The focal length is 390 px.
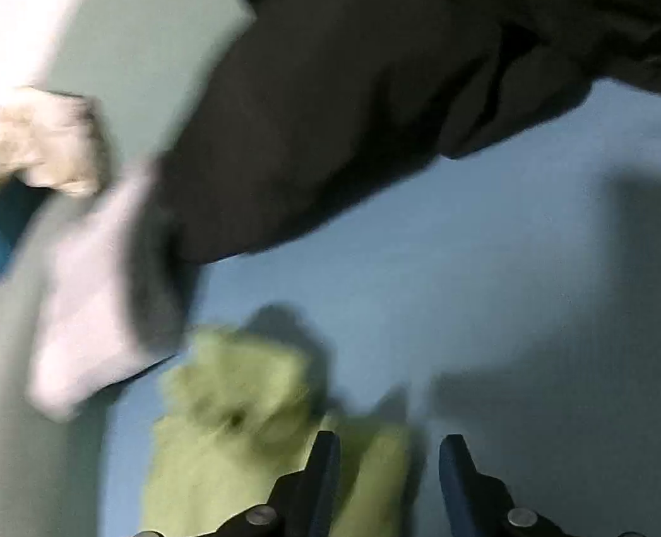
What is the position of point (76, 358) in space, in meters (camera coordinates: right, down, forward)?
(-0.256, 0.075, 0.321)

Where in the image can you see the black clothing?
(411, 89)

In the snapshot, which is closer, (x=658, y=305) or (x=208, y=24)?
(x=658, y=305)

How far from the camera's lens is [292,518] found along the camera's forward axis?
0.077m

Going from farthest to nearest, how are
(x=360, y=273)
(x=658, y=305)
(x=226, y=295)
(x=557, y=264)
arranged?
(x=226, y=295) > (x=360, y=273) > (x=557, y=264) > (x=658, y=305)

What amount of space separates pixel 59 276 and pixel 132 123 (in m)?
0.219

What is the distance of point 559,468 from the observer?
0.111 meters

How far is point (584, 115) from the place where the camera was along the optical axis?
0.171m

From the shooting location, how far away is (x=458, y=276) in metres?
0.182

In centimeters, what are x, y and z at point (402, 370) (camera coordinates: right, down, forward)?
(3.4, 4.8, 17.9)

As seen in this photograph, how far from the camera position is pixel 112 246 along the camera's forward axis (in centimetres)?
31.6

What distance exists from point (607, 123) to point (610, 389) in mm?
141

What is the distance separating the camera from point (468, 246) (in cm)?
18.6

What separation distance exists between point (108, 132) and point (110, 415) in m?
0.378

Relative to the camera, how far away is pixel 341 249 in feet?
0.814

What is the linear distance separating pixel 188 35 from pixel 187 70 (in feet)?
0.152

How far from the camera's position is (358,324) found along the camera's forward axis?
0.212 metres

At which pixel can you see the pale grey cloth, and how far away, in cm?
(83,310), 32.0 cm

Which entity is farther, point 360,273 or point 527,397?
point 360,273
